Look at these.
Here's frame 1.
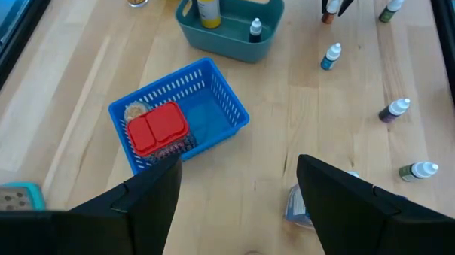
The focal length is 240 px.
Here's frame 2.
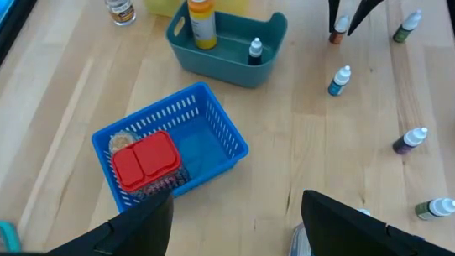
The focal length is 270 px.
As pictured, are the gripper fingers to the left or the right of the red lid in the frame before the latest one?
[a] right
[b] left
a
